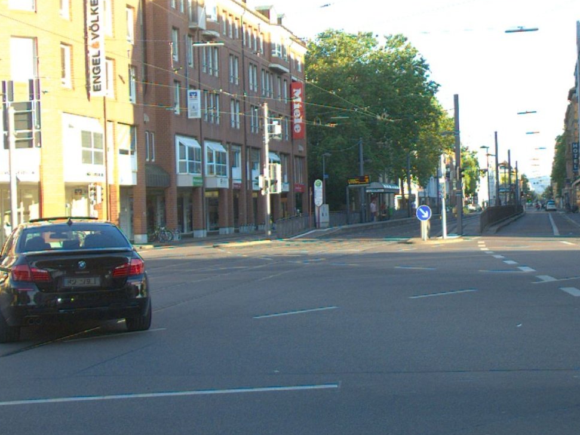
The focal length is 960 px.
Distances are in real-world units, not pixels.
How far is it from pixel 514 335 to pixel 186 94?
5488 centimetres

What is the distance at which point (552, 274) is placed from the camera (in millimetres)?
19488

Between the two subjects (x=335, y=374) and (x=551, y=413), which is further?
(x=335, y=374)

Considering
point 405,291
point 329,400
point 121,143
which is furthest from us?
point 121,143

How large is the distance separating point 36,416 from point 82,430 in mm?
810

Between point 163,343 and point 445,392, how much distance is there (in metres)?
4.85

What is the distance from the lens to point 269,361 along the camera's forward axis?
10.1 metres

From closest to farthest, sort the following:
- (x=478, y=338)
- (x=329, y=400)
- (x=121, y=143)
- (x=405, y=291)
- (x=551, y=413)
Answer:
(x=551, y=413) → (x=329, y=400) → (x=478, y=338) → (x=405, y=291) → (x=121, y=143)

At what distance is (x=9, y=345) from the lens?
11.8 m

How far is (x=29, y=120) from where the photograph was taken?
43.9 meters

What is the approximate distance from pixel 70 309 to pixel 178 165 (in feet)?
170

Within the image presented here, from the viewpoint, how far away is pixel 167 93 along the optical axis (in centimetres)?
6184

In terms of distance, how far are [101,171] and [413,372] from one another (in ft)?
142

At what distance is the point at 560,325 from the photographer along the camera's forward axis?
11546 millimetres

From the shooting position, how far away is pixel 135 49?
56.9 meters

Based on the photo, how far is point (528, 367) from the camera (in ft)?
29.3

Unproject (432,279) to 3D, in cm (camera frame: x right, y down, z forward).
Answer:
(296, 123, 1997)

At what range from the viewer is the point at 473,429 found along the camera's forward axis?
6684mm

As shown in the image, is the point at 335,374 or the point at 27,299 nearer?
the point at 335,374

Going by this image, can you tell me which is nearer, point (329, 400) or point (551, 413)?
point (551, 413)

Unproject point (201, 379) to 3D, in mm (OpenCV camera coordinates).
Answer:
(-832, 1461, 9299)

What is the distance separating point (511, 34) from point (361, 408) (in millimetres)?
42546

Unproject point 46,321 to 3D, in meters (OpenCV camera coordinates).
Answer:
(-2.75, 1.12, 11.25)
